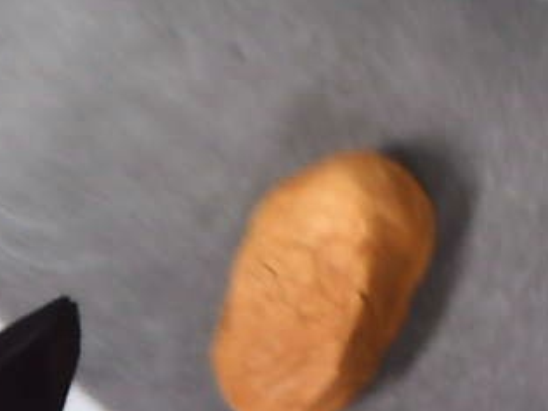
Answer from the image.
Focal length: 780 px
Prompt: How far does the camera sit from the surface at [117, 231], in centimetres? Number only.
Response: 31.5

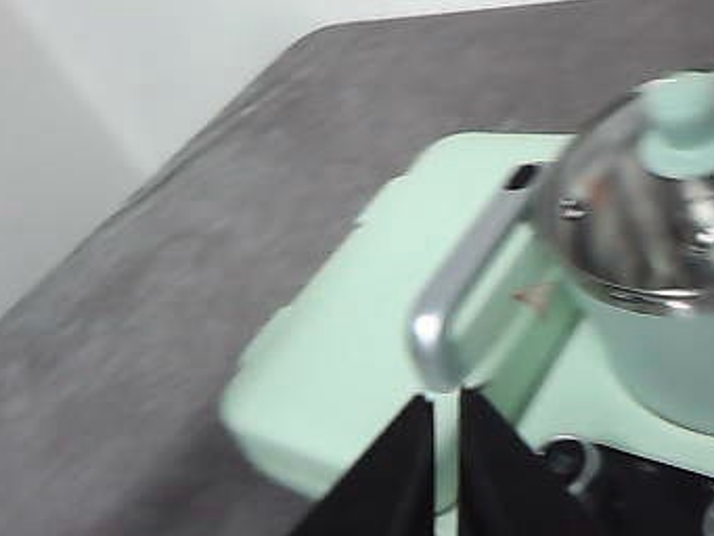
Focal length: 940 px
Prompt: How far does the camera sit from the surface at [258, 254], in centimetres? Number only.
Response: 80.3

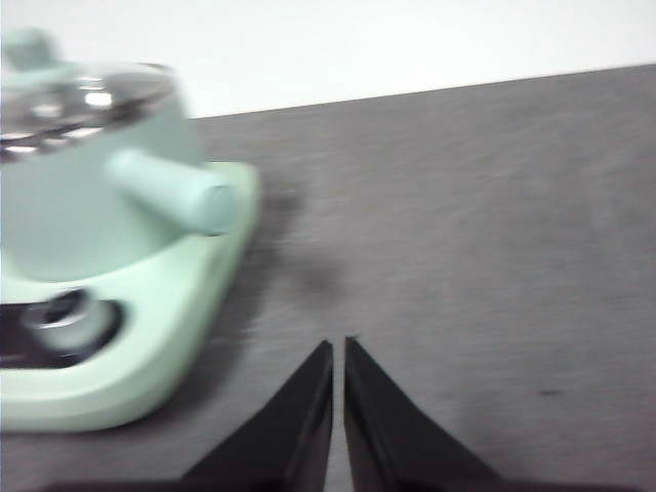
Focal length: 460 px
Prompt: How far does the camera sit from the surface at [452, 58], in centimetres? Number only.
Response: 65.0

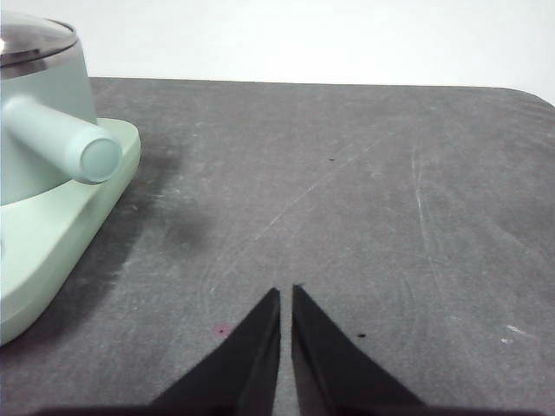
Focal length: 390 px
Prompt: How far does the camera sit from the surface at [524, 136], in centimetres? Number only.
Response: 52.9

